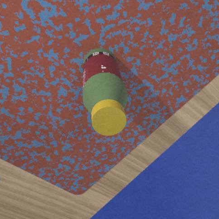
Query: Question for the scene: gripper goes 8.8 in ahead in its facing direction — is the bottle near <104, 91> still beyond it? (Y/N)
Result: N.
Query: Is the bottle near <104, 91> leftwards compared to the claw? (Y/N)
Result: Y.
